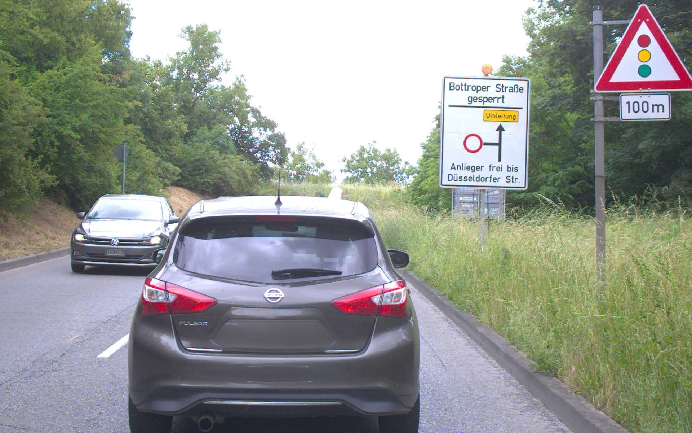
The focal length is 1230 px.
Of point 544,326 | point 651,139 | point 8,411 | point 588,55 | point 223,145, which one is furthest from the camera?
point 223,145

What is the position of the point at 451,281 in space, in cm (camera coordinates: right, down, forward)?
(163, 105, 1879)

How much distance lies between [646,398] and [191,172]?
211 feet

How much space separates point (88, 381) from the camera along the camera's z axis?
33.0ft

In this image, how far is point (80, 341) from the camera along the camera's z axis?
42.1 ft

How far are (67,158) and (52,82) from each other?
2.10 metres

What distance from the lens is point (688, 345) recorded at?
719 centimetres

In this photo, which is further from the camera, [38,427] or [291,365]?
[38,427]

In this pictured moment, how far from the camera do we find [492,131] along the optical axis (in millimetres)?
22199

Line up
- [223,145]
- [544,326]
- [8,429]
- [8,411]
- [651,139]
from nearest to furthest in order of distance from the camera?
[8,429] < [8,411] < [544,326] < [651,139] < [223,145]

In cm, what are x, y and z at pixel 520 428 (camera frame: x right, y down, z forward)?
(119, 145, 833)

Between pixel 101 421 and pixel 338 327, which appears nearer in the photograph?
pixel 338 327

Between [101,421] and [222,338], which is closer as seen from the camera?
[222,338]

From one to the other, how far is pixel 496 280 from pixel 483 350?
183cm

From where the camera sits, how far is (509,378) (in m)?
10.6

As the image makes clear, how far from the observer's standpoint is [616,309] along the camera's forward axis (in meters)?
8.80

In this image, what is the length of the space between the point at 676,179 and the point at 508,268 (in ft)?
63.6

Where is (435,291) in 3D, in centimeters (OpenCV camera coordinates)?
(146, 125, 1967)

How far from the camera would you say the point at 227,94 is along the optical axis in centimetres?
7566

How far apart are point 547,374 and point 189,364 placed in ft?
12.4

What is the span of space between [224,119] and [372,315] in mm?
70759

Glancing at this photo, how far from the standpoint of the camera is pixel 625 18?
33651 mm

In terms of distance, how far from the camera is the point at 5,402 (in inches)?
360
